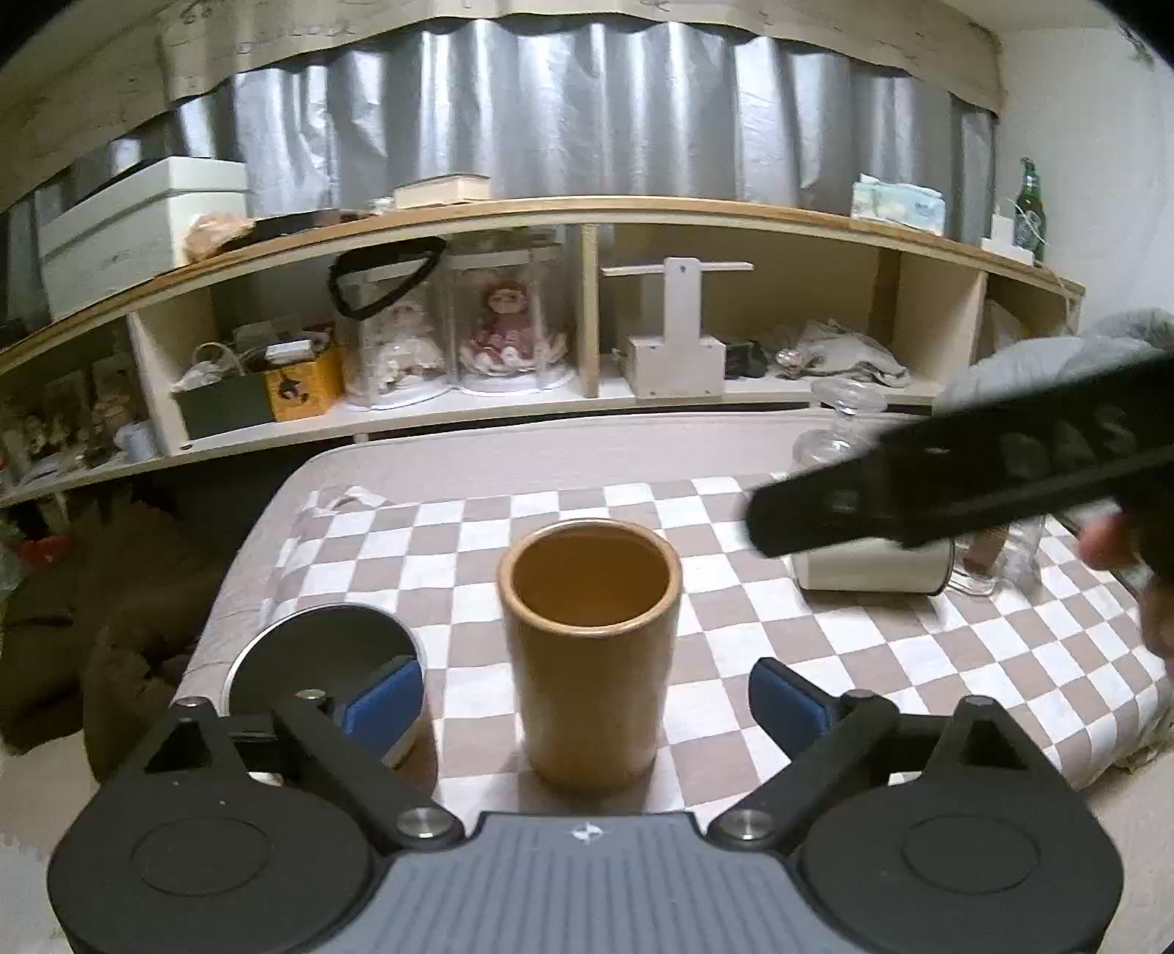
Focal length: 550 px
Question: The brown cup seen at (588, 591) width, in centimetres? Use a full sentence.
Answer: The breadth of the brown cup seen at (588, 591) is about 6.3 cm.

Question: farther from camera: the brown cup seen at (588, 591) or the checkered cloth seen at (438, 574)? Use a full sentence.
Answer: Of the brown cup seen at (588, 591) and the checkered cloth seen at (438, 574), the one farther from the camera is the checkered cloth.

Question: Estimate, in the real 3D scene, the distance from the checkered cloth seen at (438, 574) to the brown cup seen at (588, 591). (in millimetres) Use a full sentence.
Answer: A straight line from the checkered cloth seen at (438, 574) to the brown cup seen at (588, 591) would be 185 mm long.

